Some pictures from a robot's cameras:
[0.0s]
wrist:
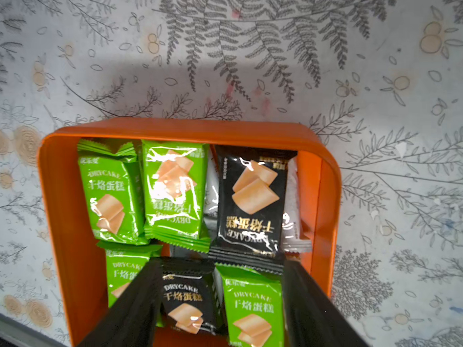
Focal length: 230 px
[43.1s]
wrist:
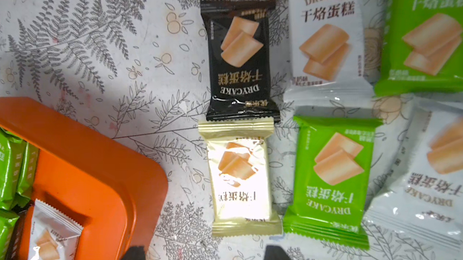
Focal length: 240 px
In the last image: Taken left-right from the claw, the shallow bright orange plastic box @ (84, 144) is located 3.8 inches left.
